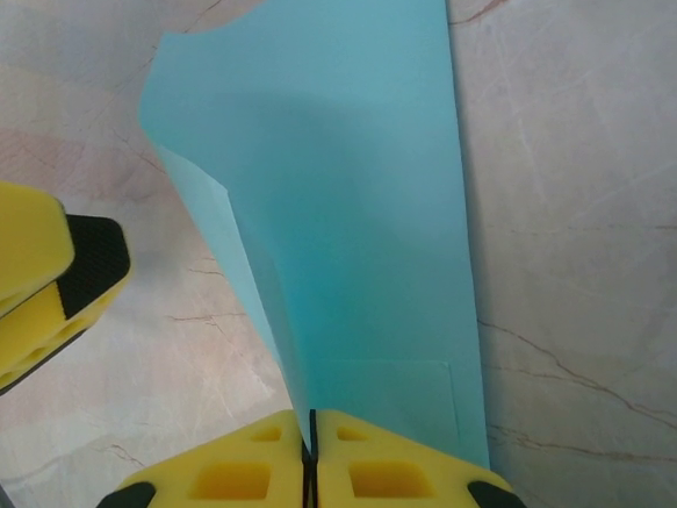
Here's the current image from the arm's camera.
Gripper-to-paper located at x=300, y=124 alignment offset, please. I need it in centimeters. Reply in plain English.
Shift it 0.3 cm left and 5.2 cm up.
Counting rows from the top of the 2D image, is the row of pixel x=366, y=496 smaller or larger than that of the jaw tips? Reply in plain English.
The row number is larger for pixel x=366, y=496.
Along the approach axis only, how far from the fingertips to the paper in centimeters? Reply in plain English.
5.6 cm forward.
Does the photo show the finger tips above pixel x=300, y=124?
No.
